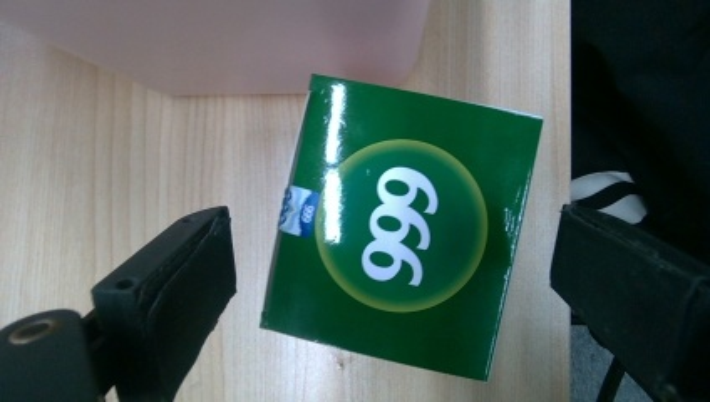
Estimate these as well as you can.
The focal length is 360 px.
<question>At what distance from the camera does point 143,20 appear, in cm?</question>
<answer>Around 11.6 cm</answer>
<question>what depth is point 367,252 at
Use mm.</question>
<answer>Around 114 mm</answer>
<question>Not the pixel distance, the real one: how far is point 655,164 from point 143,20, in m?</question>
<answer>Around 0.281 m</answer>
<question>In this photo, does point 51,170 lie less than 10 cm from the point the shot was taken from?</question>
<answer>No</answer>
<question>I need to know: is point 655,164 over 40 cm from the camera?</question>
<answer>No</answer>
